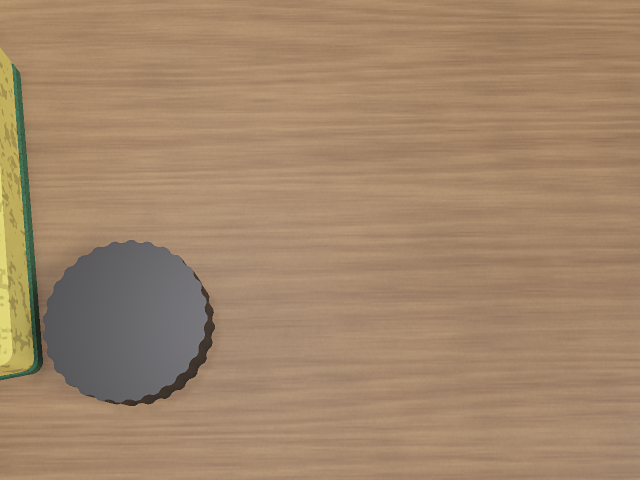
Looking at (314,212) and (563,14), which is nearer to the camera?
(314,212)

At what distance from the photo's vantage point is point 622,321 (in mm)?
214

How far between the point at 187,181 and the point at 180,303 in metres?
0.05

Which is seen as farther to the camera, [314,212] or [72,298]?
[314,212]

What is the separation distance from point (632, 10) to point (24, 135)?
0.21m

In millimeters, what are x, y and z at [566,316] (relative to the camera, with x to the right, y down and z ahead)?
(76, 24, 215)

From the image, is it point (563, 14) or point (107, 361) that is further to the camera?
point (563, 14)

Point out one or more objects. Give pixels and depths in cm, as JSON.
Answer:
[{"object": "cap", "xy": [128, 323], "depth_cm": 19.9}]

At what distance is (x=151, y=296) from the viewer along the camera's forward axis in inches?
7.91

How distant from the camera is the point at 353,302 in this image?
8.50 inches

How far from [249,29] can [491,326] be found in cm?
13.0

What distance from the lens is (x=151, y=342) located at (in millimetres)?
197

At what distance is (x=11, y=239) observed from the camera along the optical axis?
0.664 ft

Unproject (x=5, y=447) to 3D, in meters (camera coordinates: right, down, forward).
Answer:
(-0.092, 0.060, 0.203)

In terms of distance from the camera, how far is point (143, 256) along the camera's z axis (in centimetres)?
20.4

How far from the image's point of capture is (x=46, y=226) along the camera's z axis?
223mm

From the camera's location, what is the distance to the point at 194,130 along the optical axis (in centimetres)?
23.3

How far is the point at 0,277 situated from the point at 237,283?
6.7 centimetres
